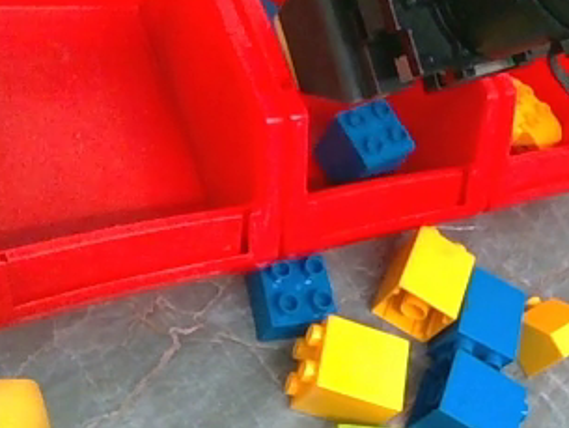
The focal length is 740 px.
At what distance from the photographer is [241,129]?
12.22 inches

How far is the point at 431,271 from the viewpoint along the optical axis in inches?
13.54

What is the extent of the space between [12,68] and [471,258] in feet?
0.772

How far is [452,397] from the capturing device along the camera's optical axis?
1.033 ft

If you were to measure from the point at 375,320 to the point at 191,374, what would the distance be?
9.3cm

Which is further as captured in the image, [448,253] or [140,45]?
[140,45]

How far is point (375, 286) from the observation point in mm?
368

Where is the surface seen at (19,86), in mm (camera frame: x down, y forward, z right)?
(-59, 353, -121)

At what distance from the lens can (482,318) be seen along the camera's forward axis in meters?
0.341

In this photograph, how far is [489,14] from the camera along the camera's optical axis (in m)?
0.249

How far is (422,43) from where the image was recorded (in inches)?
10.25

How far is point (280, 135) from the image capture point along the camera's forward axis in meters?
0.298

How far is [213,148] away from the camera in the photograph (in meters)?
0.337

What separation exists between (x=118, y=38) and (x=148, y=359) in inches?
6.59

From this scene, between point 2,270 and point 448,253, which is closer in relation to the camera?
point 2,270

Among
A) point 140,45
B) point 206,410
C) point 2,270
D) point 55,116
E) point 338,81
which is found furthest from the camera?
point 140,45

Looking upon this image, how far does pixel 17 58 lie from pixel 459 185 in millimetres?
222

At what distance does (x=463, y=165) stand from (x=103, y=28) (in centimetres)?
19.7

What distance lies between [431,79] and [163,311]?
0.150 meters

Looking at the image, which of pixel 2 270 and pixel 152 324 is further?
pixel 152 324

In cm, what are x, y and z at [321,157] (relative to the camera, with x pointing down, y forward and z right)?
(-3.0, 39.2, 2.1)

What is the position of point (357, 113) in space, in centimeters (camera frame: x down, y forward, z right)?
(-5.1, 36.8, 3.7)

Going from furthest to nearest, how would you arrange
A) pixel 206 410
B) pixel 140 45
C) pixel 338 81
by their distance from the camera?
pixel 140 45, pixel 206 410, pixel 338 81
